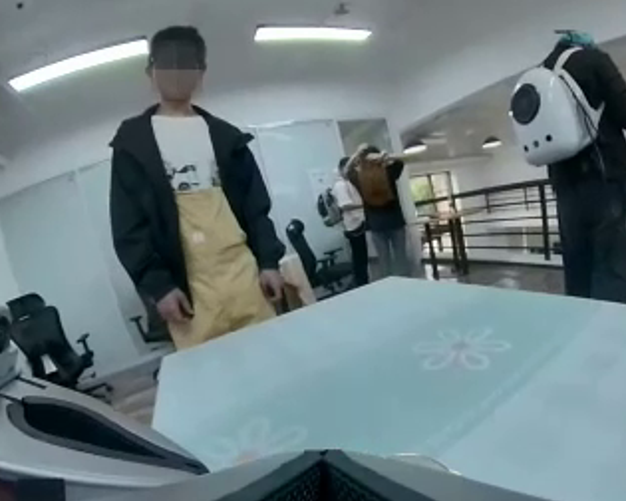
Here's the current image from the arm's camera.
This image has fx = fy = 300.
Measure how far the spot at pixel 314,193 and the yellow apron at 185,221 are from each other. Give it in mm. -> 2578 mm
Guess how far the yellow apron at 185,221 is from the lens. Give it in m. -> 0.867 m
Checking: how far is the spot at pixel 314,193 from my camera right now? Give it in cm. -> 335.6 cm
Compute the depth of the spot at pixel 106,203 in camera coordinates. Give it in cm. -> 261.5 cm
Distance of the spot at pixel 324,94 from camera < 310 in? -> Yes
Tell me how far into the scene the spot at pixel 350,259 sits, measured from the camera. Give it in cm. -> 320.7 cm
